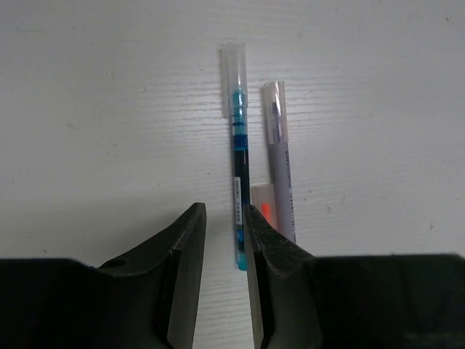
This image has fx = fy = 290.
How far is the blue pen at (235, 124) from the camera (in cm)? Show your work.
Actual size ≈ 14.4 cm
Opposite edges: (231, 43), (244, 270)
Size in the image = √((244 - 231)² + (270 - 43)²) = 227 px
Depth = focal length × actual size / size in the image = 290 × 14.4 / 227 = 18.4 cm
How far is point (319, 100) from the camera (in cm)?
19.0
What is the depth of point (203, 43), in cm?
17.6
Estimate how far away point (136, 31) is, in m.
0.17
